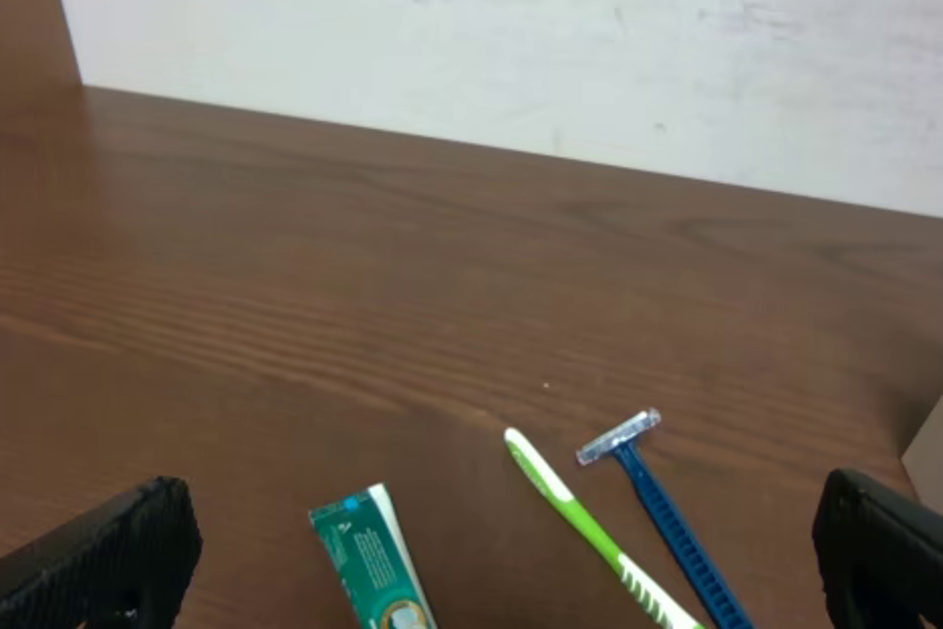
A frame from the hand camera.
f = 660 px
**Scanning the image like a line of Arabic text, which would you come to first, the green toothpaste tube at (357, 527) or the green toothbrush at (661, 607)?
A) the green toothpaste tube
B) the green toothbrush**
B

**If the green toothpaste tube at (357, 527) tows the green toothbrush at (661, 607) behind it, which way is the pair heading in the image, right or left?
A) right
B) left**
B

